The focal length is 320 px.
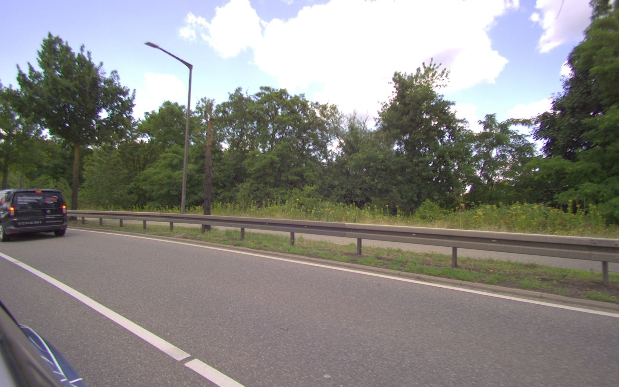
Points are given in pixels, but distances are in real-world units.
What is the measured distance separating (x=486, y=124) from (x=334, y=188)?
1288 cm

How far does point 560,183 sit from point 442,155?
755 centimetres

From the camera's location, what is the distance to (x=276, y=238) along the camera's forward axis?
32.8ft

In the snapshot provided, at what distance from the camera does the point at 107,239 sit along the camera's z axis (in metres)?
11.5

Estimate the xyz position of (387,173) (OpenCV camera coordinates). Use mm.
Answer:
(4953, -1112, 19243)

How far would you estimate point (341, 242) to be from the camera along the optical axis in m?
10.0

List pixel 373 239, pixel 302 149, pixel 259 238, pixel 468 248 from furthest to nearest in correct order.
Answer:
pixel 302 149 → pixel 259 238 → pixel 373 239 → pixel 468 248

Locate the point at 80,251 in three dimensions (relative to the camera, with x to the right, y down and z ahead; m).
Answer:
(-6.24, 1.60, 8.94)

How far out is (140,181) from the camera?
35.0m

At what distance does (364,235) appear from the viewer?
6613 mm

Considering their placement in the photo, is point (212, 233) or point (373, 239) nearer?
point (373, 239)

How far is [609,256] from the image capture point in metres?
4.26

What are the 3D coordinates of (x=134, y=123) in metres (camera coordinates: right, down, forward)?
(-20.54, -8.13, 38.79)

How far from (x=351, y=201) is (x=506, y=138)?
1202 cm

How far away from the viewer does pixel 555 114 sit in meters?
18.7

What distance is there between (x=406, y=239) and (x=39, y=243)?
1161 cm

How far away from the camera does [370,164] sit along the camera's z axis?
67.9 ft

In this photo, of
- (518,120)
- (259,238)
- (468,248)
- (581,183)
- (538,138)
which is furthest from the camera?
(518,120)

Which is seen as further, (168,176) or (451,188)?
(168,176)

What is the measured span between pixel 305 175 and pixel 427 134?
429 inches

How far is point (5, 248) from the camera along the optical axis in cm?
990

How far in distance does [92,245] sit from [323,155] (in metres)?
24.0

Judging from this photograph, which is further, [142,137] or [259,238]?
[142,137]
